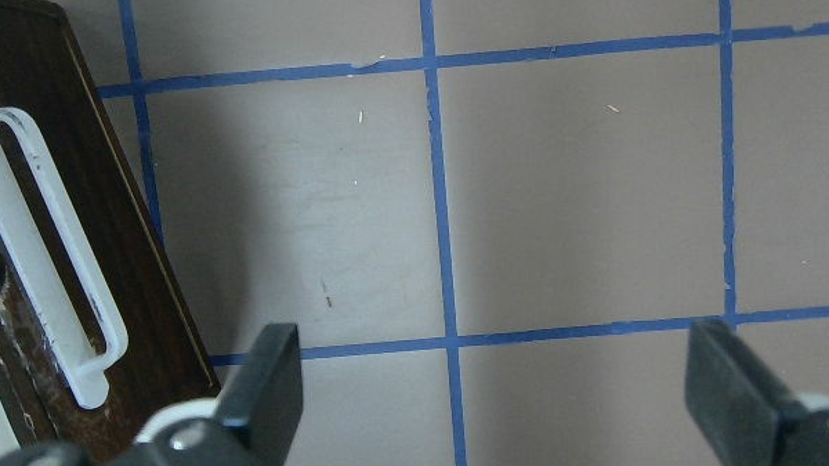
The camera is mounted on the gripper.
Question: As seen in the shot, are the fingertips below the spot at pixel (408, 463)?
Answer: No.

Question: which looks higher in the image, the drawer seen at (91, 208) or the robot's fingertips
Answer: The drawer seen at (91, 208) is higher in the image.

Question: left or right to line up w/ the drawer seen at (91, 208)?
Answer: Hmm, left.

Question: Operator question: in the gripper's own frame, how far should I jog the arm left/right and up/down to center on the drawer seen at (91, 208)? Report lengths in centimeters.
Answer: The gripper should go 27.1 cm left and 4.4 cm down.

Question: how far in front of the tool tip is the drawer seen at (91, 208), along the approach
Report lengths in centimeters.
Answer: Roughly 29.2 cm ahead of the tips.

